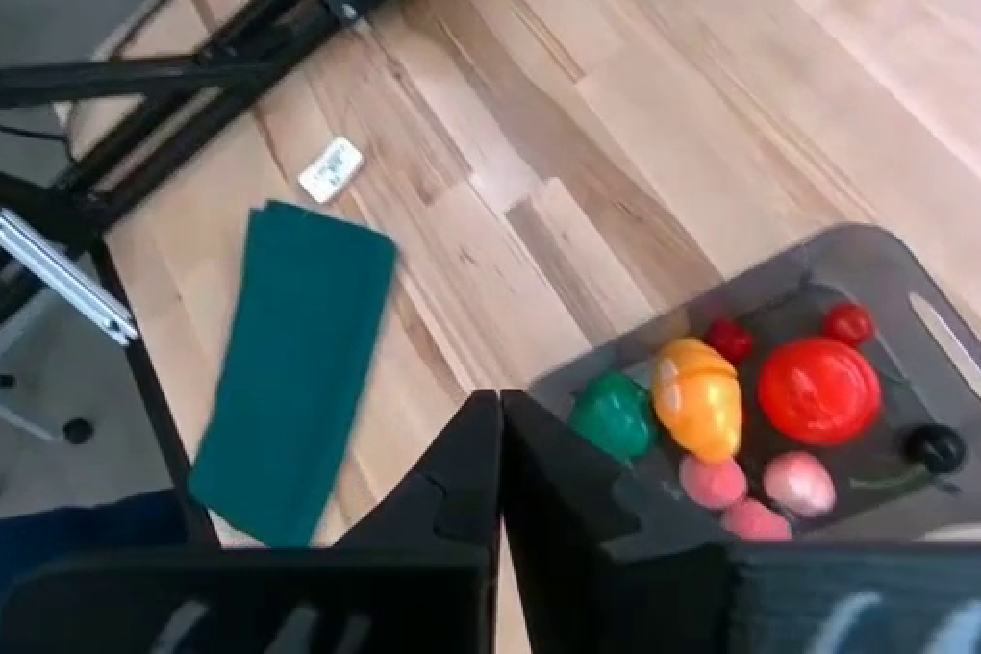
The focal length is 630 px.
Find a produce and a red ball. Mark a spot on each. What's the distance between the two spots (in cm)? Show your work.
Produce: at (722, 414), depth: about 31.7 cm
Red ball: at (818, 389), depth: about 30.7 cm
Difference in the image plane: about 4.6 cm
Depth difference = 31.7 - 30.7 = 1.0 cm
Straight-line distance = sqrt(difference in the image plane^2 + depth difference^2) = sqrt(4.6^2 + 1.0^2) = 4.7 cm
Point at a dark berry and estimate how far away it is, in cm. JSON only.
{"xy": [931, 449], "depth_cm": 30.7}
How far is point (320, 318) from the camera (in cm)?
46.3
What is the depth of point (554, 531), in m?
0.07
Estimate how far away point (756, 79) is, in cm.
38.7
